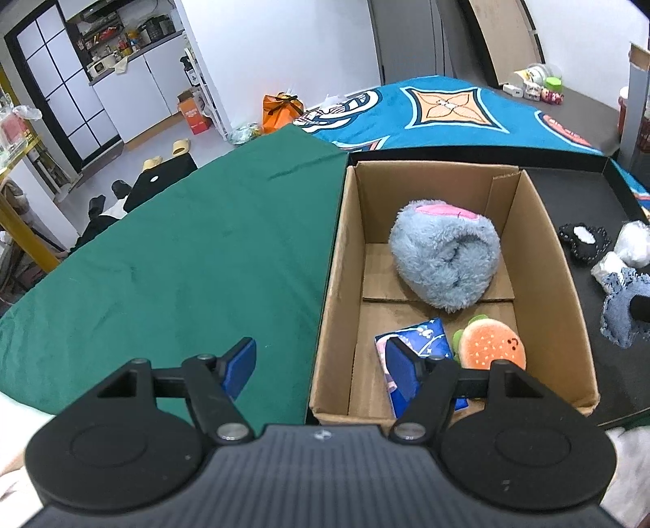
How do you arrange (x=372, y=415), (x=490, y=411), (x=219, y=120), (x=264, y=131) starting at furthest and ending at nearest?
(x=219, y=120), (x=264, y=131), (x=372, y=415), (x=490, y=411)

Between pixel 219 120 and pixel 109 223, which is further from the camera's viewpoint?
pixel 219 120

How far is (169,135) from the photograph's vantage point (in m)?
1.979

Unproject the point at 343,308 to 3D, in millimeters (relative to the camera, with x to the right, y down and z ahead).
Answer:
(14, 24, 189)

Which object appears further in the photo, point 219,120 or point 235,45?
point 219,120

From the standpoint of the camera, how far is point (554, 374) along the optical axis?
145mm

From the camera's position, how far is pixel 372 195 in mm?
260

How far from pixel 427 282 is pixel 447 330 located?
0.053 m

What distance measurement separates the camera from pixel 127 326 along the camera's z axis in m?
0.337

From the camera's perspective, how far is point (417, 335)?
0.205 metres

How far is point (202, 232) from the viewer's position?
1.343ft

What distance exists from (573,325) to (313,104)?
1.595 metres

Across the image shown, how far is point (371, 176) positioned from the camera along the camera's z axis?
0.804 feet

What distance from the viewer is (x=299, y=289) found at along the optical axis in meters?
0.313

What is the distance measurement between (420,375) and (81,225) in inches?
90.28

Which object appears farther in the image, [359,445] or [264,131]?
[264,131]

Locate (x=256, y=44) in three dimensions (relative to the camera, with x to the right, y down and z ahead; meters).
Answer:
(-0.300, -1.050, 1.099)

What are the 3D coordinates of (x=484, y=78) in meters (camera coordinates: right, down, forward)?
(0.444, -0.517, 0.608)

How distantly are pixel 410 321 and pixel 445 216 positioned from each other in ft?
0.312

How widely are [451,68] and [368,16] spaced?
1.016m

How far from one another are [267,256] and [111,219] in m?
1.087

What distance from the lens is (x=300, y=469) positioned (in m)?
0.048

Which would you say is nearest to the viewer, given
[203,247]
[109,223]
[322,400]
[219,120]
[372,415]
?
[322,400]
